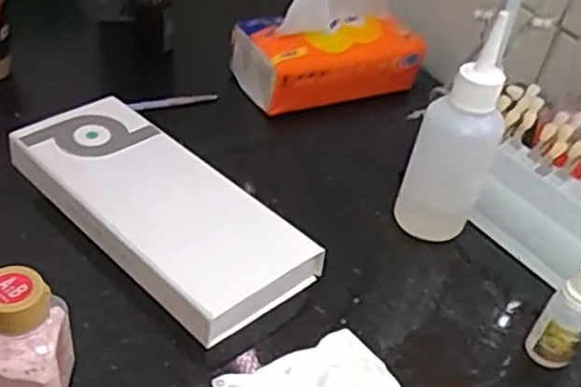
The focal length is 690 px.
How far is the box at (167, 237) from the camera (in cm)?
44.8
